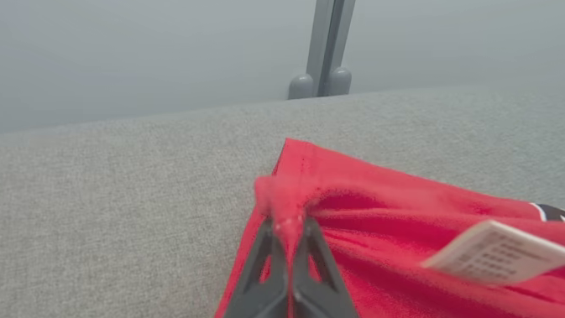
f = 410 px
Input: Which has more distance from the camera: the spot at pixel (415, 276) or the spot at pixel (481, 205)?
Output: the spot at pixel (481, 205)
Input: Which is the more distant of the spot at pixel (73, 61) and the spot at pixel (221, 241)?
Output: the spot at pixel (73, 61)
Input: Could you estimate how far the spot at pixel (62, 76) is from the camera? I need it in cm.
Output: 52.4 cm
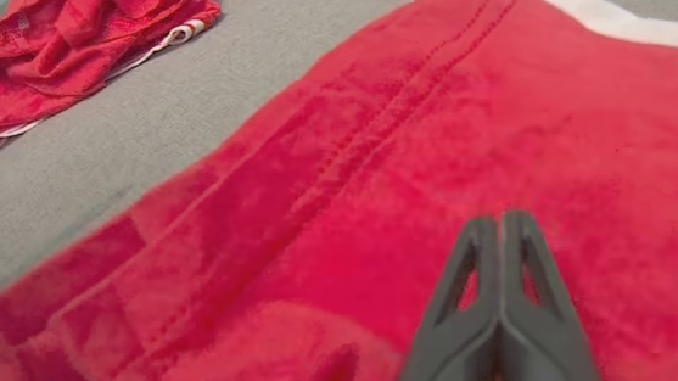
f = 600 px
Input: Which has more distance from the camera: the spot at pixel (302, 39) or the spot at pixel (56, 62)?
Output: the spot at pixel (56, 62)
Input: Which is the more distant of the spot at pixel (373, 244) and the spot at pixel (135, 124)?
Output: the spot at pixel (135, 124)
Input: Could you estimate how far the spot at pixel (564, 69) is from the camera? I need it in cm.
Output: 11.8 cm
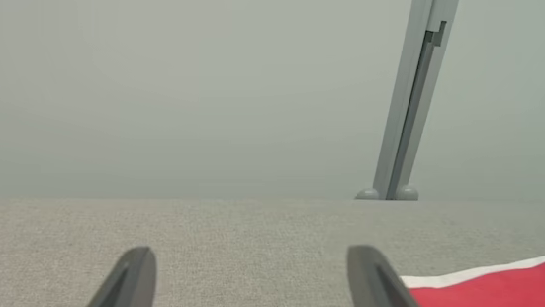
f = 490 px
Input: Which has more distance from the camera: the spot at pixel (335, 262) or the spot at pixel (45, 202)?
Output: the spot at pixel (45, 202)
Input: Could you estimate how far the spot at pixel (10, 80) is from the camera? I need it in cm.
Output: 65.8 cm
